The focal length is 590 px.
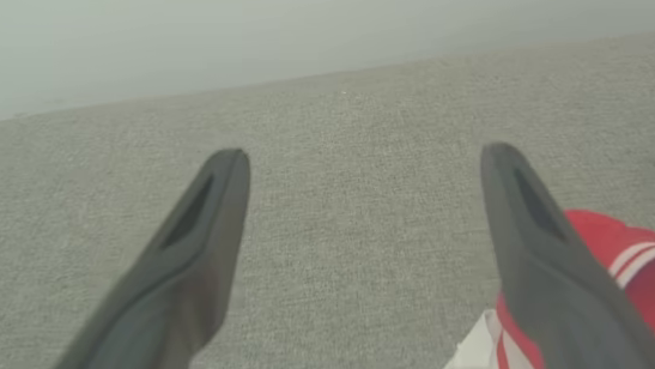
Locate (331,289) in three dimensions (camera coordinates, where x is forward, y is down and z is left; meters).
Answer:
(0.251, 0.043, -0.002)

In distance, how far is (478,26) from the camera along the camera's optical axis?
0.573 meters

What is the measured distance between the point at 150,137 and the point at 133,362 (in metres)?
0.321

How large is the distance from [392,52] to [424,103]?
242 millimetres

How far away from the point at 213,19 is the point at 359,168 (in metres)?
0.323

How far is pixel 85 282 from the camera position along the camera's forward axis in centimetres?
27.9

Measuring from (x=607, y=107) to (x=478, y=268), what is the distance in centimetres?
14.9

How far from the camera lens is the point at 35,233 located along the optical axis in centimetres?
31.6

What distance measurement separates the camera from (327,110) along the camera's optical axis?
1.223 feet

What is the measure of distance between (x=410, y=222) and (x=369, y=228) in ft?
0.063

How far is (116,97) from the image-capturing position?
0.621 m

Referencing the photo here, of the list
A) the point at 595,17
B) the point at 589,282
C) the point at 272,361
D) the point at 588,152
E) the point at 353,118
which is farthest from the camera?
the point at 595,17

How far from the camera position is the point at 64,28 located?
22.65 inches

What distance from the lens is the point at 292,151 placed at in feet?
1.105

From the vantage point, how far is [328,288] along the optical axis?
25.3cm

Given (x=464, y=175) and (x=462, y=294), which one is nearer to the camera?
(x=462, y=294)

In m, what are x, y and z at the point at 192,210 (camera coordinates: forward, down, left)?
(0.094, 0.004, 0.021)

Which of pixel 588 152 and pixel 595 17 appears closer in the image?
pixel 588 152

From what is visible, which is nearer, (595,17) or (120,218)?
(120,218)

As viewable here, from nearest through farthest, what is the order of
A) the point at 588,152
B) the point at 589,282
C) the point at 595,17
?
1. the point at 589,282
2. the point at 588,152
3. the point at 595,17

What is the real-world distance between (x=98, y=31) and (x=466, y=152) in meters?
0.419

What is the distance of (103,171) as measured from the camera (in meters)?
0.353

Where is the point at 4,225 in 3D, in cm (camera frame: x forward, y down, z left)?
(32.6, 2.1, 16.9)
